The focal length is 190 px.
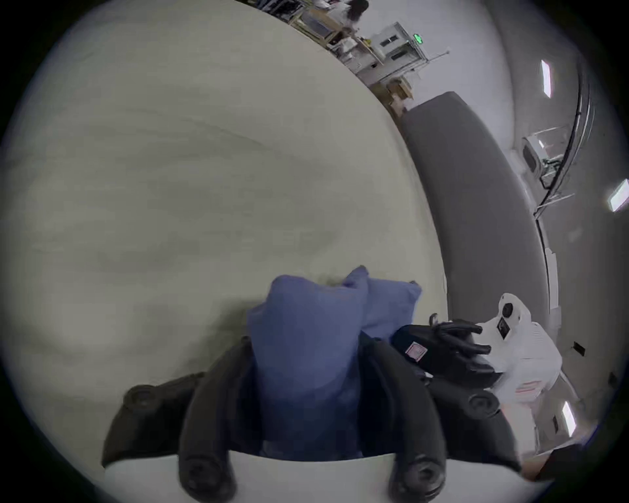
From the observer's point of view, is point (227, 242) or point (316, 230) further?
point (316, 230)

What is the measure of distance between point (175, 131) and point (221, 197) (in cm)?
7.7

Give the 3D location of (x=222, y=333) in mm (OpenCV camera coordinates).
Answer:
(-62, 54, 108)

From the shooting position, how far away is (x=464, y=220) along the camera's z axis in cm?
66.0

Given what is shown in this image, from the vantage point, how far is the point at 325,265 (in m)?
0.189

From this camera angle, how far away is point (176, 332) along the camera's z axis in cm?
8.7

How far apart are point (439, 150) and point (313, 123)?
3.017 feet

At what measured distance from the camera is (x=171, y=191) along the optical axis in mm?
100

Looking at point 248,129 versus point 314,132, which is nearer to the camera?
point 248,129

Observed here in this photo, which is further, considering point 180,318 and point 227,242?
point 227,242

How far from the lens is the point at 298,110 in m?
0.225

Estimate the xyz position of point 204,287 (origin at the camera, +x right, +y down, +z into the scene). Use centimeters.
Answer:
(-7.2, 2.3, 10.7)

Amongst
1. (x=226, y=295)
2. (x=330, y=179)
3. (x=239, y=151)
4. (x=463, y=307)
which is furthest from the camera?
(x=463, y=307)

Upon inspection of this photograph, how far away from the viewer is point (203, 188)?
4.65 inches

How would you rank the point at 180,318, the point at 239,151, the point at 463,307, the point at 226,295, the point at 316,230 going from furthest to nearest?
the point at 463,307
the point at 316,230
the point at 239,151
the point at 226,295
the point at 180,318

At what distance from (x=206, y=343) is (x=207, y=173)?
123mm

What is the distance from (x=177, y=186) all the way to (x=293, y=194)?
4.23 inches

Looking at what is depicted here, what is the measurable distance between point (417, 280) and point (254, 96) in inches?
18.28

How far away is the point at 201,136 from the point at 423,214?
2.354ft

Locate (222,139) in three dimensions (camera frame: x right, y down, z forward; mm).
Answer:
(-83, -101, 134)

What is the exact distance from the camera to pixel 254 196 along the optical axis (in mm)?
148

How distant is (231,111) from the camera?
14.4 centimetres

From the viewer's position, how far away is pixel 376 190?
0.331 meters
